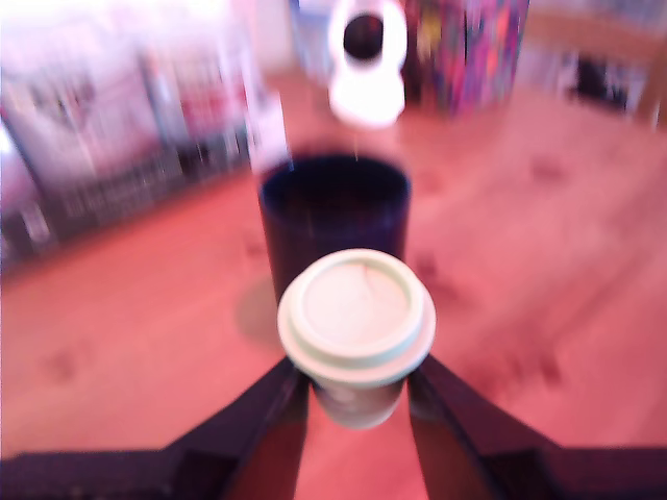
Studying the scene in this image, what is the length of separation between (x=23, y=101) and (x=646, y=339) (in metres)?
0.41

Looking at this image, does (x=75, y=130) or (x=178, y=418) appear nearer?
(x=178, y=418)

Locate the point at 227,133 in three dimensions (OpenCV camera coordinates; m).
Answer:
(-0.089, -0.100, 0.404)

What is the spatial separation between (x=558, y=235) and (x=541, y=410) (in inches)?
6.19

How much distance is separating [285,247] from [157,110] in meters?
0.22

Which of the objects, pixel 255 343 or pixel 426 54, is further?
pixel 426 54

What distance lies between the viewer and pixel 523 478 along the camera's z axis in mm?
61

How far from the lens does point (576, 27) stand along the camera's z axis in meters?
0.68

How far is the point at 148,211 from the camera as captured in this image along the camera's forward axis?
386mm

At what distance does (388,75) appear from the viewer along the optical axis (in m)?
0.49

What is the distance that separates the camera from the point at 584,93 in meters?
1.08

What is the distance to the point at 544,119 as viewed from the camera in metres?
0.51

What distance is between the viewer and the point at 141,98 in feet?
1.16

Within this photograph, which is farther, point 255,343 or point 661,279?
point 661,279

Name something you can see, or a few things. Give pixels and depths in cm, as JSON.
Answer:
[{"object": "pale green coffee capsule", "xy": [356, 323], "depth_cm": 10.2}]

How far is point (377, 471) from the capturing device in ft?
0.76

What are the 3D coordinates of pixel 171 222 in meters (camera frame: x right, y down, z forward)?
(-0.132, -0.023, 0.389)

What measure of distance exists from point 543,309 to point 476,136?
0.24m
